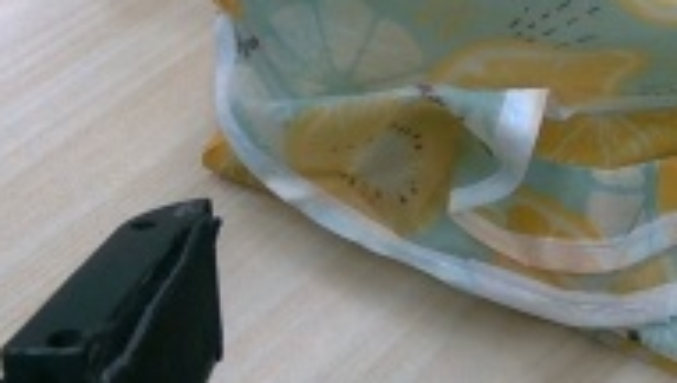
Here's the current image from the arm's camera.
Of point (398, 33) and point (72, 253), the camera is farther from point (72, 253).
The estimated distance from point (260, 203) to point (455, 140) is 6.3 centimetres.
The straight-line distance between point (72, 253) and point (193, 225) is 11.5 centimetres.
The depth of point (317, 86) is 17.1 centimetres.
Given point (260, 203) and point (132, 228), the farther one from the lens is point (260, 203).
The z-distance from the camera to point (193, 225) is 9.7 centimetres.
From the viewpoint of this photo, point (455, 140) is 16.0 centimetres away.
